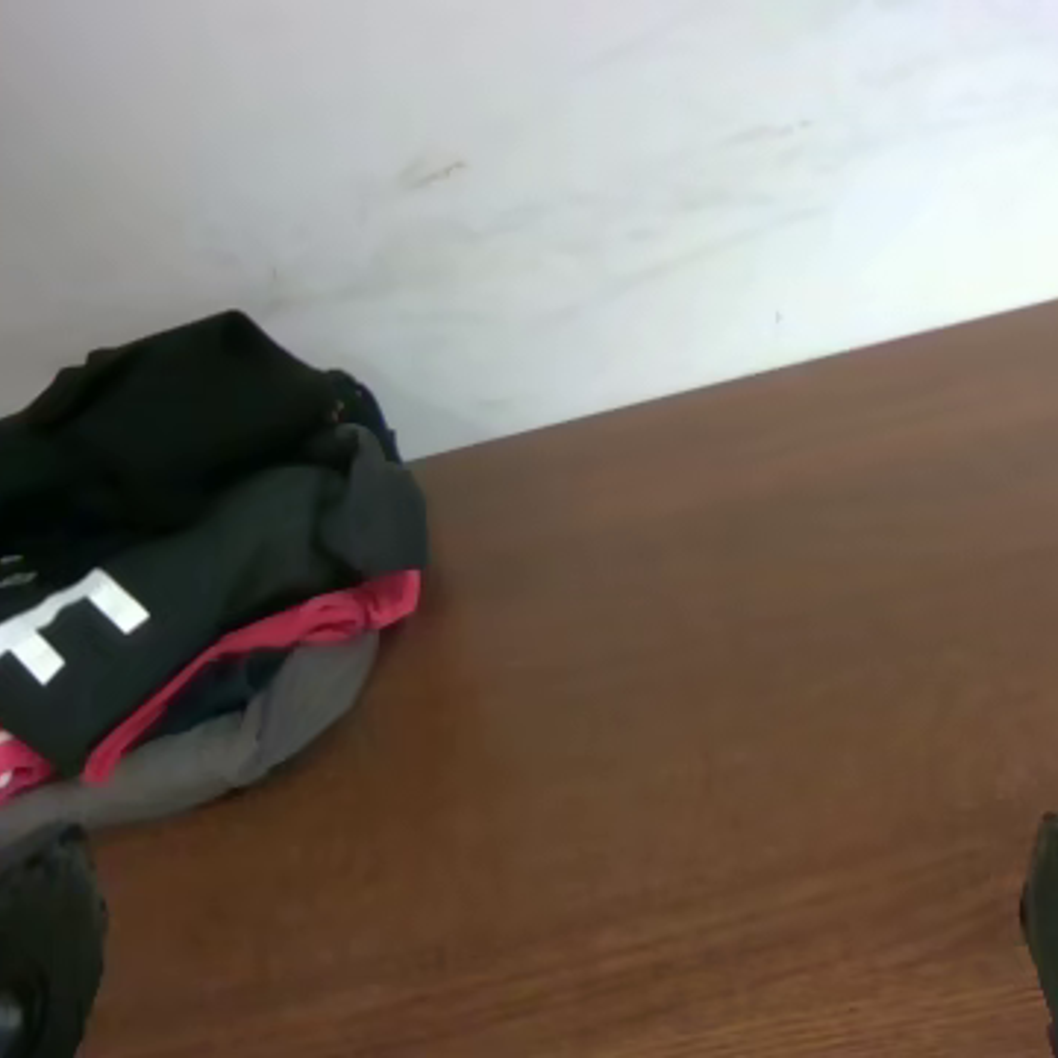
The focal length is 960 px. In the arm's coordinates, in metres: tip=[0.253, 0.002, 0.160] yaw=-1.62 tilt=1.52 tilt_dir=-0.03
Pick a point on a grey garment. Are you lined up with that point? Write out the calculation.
Grey garment: at (180, 774)
Where the gripper would land if it went straight down: below the image
Gap right in the image: about -0.189 m
Gap up in the image: about 0.205 m
Image right, in the arm's axes = (cos(yaw), sin(yaw)) = (cos(-1.62), sin(-1.62)) = (-0.049, -0.999)
Image up, in the arm's axes = (-sin(yaw), cos(yaw)) = (0.999, -0.049)
Move = gap right * image right + gap up * image up = -0.189 * (-0.049, -0.999) + 0.205 * (0.999, -0.049) = (0.214, 0.179) m
Target = tip + move = (0.253, 0.002) + (0.214, 0.179) = (0.467, 0.181) m
Length of the move = sqrt(0.214^2 + 0.179^2) = 0.279 m
Lined up (within 0.02 m)? 0.279 >= 0.02, so no
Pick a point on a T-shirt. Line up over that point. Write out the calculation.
T-shirt: at (145, 427)
Where the gripper would land if it went straight down: below the image
Gap right in the image: about -0.189 m
Gap up in the image: about 0.292 m
Image right, in the arm's axes = (cos(yaw), sin(yaw)) = (cos(-1.62), sin(-1.62)) = (-0.049, -0.999)
Image up, in the arm's axes = (-sin(yaw), cos(yaw)) = (0.999, -0.049)
Move = gap right * image right + gap up * image up = -0.189 * (-0.049, -0.999) + 0.292 * (0.999, -0.049) = (0.301, 0.175) m
Target = tip + move = (0.253, 0.002) + (0.301, 0.175) = (0.554, 0.177) m
Length of the move = sqrt(0.301^2 + 0.175^2) = 0.348 m
Lined up before the move (within 0.02 m)? 0.348 >= 0.02, so no
